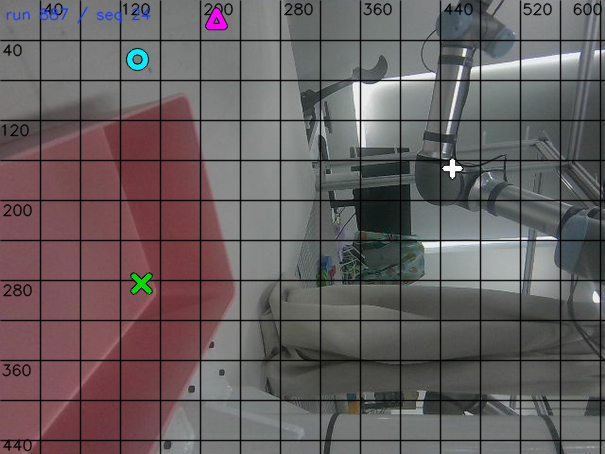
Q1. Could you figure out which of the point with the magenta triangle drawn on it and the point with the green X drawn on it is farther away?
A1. the point with the magenta triangle drawn on it

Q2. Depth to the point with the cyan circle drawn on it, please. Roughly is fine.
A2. 538 millimetres

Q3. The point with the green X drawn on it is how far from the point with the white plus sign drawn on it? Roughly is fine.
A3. 865 millimetres

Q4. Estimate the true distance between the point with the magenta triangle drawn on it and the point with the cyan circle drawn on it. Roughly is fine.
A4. 323 millimetres

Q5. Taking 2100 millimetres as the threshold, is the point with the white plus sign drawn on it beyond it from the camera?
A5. no

